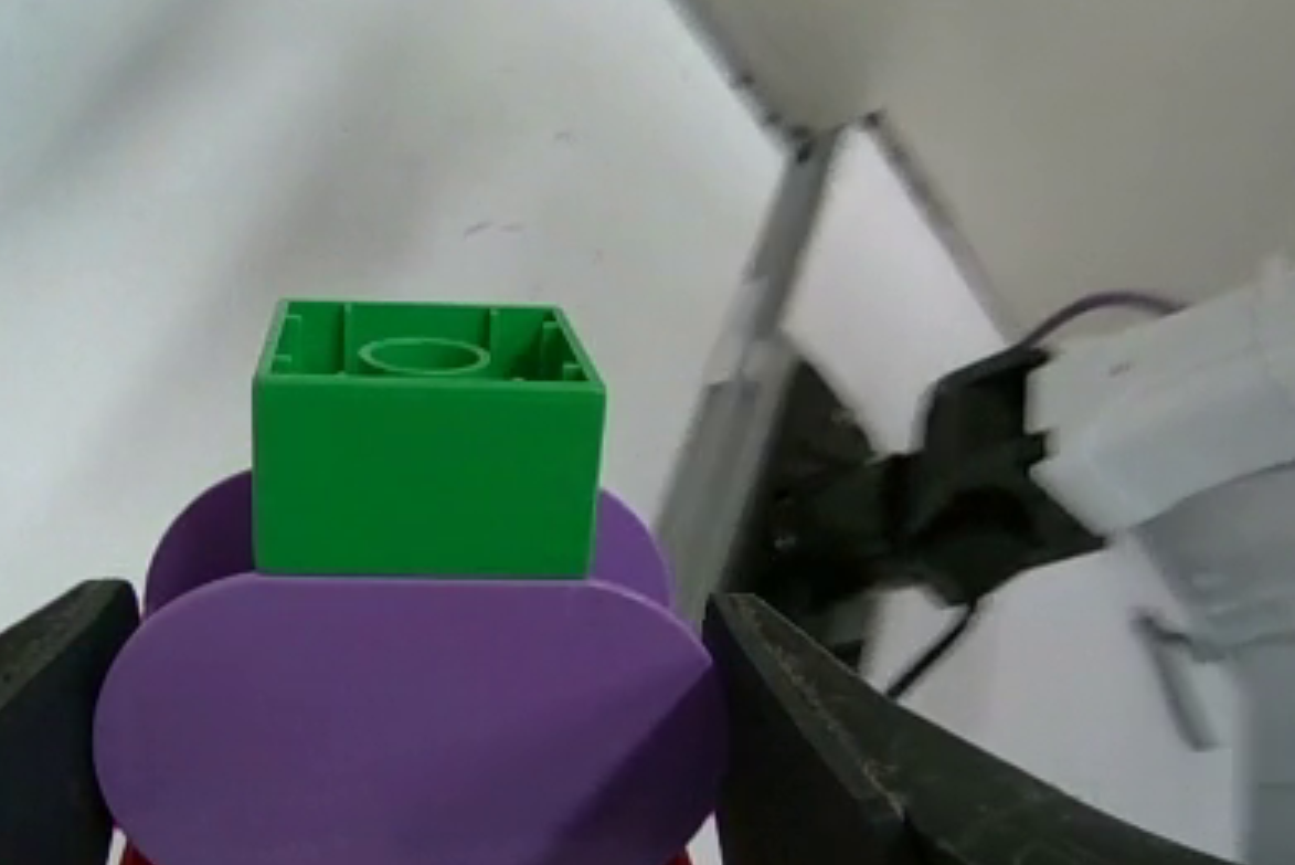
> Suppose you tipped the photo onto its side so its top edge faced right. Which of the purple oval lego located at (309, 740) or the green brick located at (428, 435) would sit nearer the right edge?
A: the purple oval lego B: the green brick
B
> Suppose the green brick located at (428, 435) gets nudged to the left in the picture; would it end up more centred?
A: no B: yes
A
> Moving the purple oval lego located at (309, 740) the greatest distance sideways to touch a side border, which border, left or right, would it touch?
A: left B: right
B
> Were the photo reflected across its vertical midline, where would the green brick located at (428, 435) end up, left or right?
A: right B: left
A
